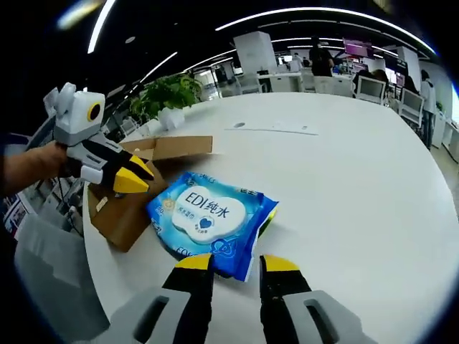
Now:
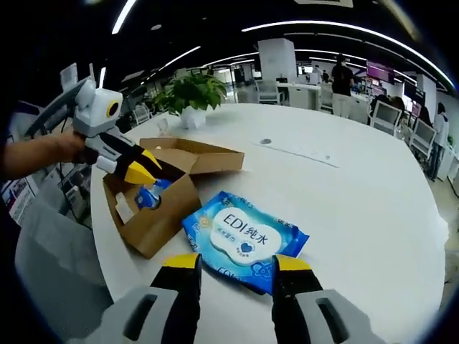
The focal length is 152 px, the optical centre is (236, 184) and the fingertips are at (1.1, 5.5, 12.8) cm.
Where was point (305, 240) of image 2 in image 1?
[273, 206]
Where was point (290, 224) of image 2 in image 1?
[254, 192]
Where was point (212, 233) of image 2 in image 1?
[174, 213]
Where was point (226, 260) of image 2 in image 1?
[186, 239]
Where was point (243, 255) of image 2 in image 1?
[201, 231]
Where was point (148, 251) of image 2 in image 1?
[123, 242]
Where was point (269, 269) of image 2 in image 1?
[231, 246]
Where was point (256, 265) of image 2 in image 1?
[218, 242]
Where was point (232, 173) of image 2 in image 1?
[203, 157]
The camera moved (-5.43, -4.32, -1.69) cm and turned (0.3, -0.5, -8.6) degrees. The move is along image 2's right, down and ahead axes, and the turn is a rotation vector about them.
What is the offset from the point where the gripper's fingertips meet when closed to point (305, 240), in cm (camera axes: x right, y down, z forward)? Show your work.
Match in image 1: (273, 206)
Lens distortion: too large to triangulate
Estimated depth ≈ 17.6 cm
Right of the camera ≈ 9.2 cm
Down from the camera ≈ 7.4 cm
Offset = (right, down, depth) − fingertips = (9.2, 7.4, 17.6) − (1.1, 5.5, 12.8) = (8.1, 1.9, 4.8) cm
Between the fingers? no
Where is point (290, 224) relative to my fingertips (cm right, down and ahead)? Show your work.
Match in image 1: (254, 192)
Lens distortion: too large to triangulate
Estimated depth ≈ 20.1 cm
Right of the camera ≈ 7.7 cm
Down from the camera ≈ 5.7 cm
Offset = (right, down, depth) − fingertips = (7.7, 5.7, 20.1) − (1.1, 5.5, 12.8) = (6.6, 0.2, 7.3) cm
Between the fingers? no
